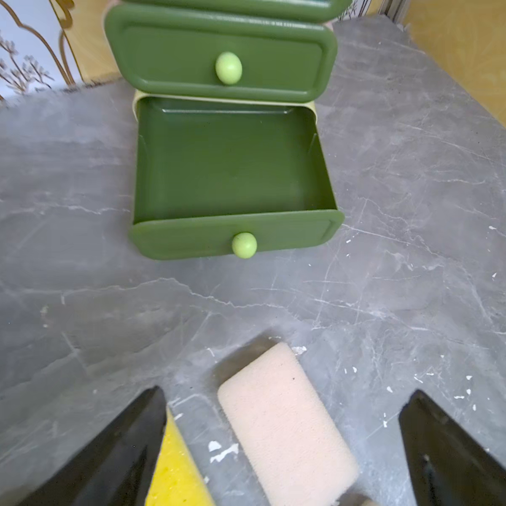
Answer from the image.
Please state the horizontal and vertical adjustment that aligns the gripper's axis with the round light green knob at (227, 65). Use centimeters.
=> 4 centimeters to the left / 11 centimeters up
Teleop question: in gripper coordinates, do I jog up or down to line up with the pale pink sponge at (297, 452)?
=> down
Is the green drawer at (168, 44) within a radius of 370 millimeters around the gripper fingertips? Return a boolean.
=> true
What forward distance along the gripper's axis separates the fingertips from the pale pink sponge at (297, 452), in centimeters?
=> ~7 centimeters
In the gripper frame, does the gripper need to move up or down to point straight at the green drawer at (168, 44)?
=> up
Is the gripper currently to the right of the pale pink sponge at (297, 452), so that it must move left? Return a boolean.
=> false
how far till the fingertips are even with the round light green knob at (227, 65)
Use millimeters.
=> ~222 millimeters
